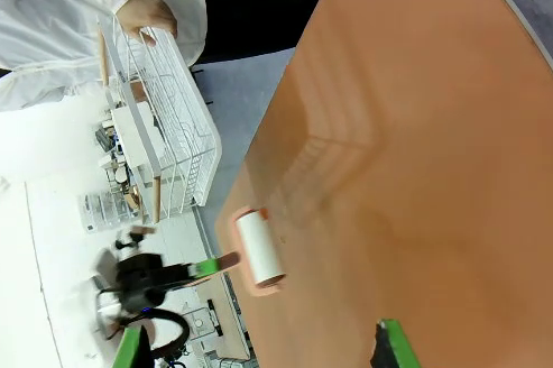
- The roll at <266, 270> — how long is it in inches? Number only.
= 4.4
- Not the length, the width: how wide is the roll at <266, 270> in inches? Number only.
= 1.7
